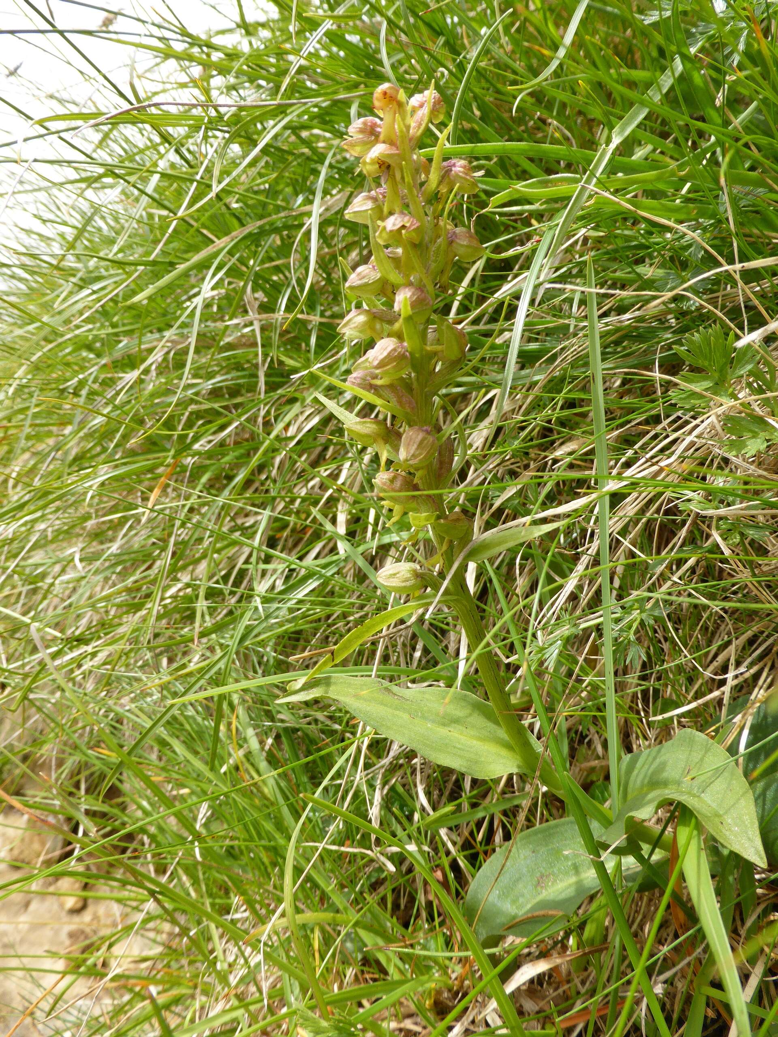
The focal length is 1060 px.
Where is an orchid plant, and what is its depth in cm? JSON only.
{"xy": [419, 353], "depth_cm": 20.3}
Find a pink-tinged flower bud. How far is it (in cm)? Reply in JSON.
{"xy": [404, 493], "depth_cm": 20.3}
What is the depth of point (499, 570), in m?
0.282
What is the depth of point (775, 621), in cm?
21.8
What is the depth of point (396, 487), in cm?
20.8
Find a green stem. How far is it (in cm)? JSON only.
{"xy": [497, 683], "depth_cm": 21.4}
